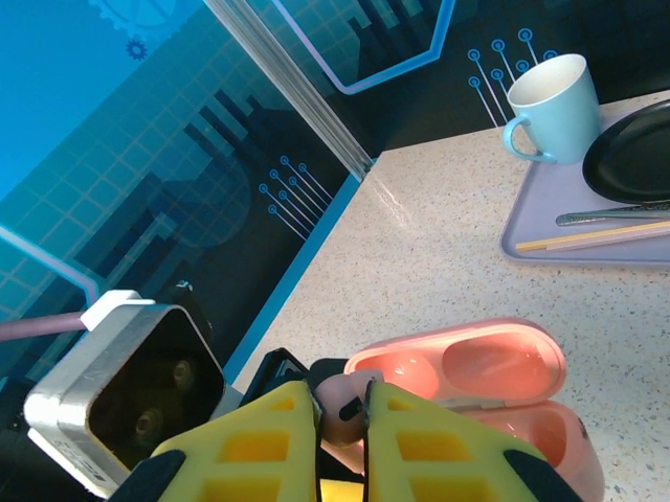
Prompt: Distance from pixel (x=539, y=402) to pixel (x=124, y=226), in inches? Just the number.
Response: 25.8

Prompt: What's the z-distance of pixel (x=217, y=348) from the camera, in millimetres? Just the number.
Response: 726

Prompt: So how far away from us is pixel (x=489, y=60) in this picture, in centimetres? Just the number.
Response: 56.5

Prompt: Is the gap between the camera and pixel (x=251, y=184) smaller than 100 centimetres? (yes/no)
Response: yes

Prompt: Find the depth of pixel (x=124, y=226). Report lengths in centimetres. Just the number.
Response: 62.9

